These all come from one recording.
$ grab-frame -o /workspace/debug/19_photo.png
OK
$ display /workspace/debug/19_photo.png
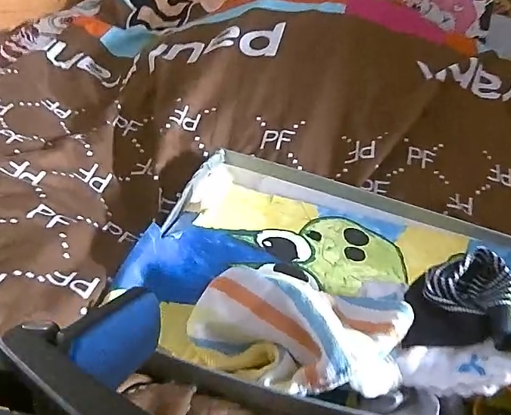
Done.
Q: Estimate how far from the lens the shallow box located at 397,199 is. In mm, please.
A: 572 mm
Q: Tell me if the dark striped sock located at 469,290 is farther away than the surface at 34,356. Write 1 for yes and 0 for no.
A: 1
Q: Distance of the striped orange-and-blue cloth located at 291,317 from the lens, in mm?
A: 359 mm
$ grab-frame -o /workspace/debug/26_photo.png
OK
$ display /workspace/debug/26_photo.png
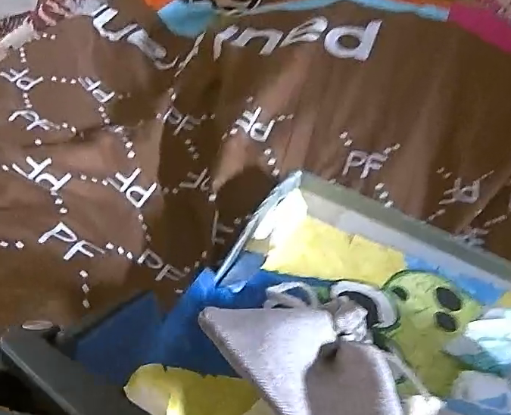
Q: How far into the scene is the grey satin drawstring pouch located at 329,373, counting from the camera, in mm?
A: 283 mm
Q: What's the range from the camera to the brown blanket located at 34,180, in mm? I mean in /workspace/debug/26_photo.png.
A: 342 mm
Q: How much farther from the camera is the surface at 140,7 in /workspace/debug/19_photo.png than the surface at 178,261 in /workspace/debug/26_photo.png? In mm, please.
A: 510 mm
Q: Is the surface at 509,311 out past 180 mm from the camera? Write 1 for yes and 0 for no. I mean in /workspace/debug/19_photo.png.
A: 1
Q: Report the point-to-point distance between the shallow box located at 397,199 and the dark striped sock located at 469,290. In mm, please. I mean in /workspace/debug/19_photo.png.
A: 203 mm
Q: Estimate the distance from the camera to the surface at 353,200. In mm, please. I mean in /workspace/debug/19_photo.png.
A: 551 mm
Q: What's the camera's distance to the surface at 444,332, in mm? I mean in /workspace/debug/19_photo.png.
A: 363 mm
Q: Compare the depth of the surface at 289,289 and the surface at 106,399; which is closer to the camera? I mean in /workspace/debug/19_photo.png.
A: The surface at 106,399
